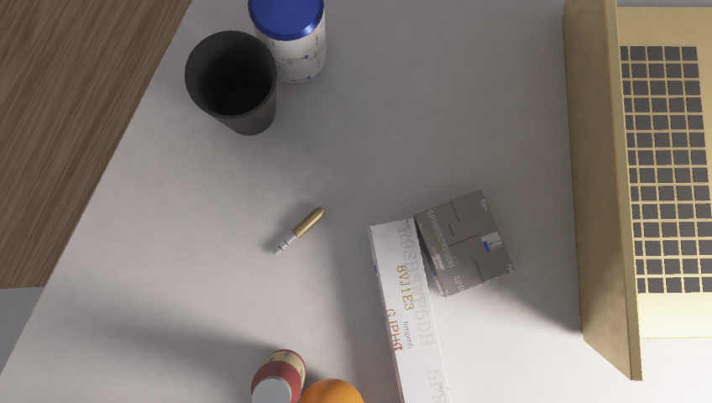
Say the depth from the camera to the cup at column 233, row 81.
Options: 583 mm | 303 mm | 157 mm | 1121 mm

583 mm

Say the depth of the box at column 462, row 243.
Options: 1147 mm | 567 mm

567 mm

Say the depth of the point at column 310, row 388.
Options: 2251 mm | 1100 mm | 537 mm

537 mm

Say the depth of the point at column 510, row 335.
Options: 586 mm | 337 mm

586 mm

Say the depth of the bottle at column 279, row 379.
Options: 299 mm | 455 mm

455 mm

